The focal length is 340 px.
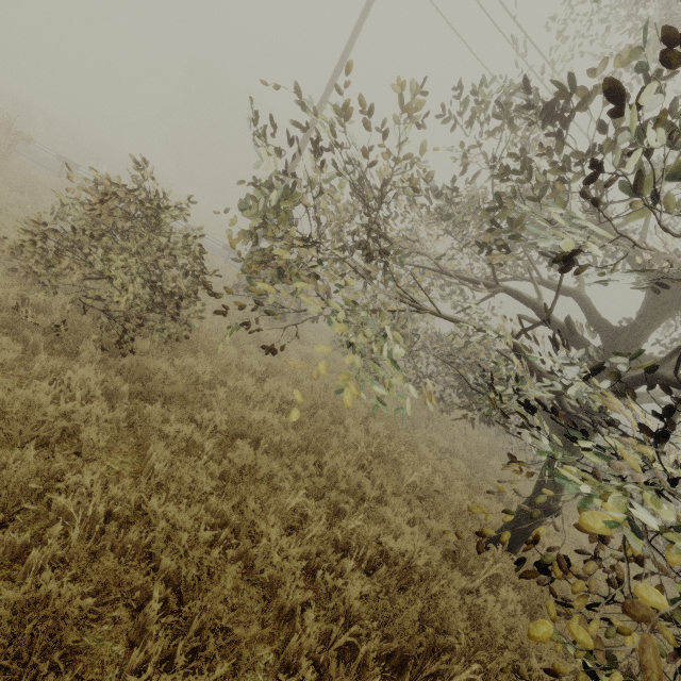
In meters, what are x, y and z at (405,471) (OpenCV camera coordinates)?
(1.28, 2.56, 6.64)

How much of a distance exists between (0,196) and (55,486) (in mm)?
8974

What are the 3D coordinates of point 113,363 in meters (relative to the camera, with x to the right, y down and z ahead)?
(-3.27, 0.33, 4.89)

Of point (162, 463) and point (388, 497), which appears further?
point (388, 497)

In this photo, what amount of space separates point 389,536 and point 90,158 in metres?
32.9

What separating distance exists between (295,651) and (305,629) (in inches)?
10.8

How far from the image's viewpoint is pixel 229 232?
15.6 feet

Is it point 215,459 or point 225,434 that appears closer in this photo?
point 215,459

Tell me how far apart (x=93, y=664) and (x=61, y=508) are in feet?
4.52

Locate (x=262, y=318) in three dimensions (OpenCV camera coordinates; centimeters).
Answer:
(-247, -69, 1076)

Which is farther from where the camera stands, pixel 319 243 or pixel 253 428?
pixel 253 428

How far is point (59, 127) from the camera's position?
3472 centimetres

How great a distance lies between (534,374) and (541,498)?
2554 mm

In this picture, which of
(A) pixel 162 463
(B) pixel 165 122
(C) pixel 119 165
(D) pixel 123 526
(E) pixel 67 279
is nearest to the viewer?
(D) pixel 123 526

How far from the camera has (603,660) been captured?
2.08 metres

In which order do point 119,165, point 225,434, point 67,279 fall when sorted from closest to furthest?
point 225,434 < point 67,279 < point 119,165

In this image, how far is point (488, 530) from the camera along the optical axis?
2686 millimetres

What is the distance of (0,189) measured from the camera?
8.16m

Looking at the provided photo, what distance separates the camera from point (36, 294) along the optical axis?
5.66 meters

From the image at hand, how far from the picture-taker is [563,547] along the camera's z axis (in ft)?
24.9

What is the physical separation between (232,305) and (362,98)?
7225mm
